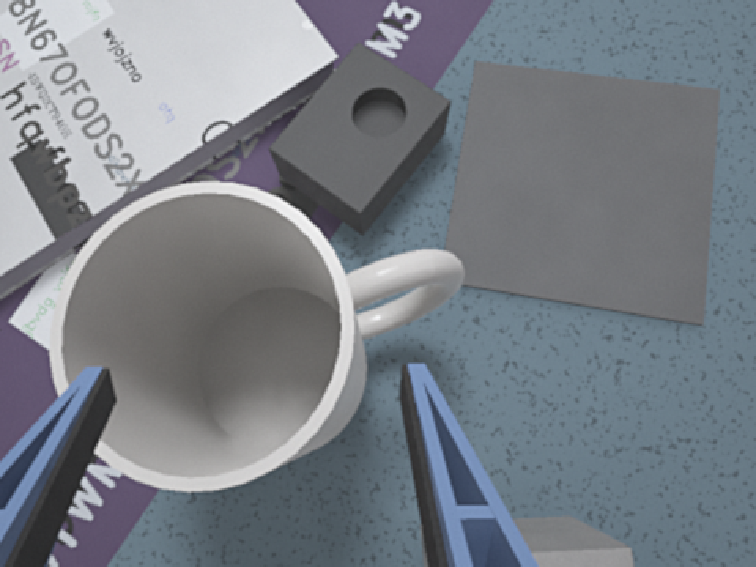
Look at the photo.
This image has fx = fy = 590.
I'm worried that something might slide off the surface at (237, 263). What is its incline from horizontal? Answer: 90°
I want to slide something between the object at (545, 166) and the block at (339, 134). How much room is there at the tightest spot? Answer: 8 millimetres
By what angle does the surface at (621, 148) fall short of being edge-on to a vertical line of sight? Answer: 90°
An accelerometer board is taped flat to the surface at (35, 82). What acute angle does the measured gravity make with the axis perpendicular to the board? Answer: 0°
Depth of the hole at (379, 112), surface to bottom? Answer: 10 millimetres
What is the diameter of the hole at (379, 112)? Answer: 23 millimetres
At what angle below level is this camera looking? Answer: 77°
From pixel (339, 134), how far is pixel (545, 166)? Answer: 92 millimetres
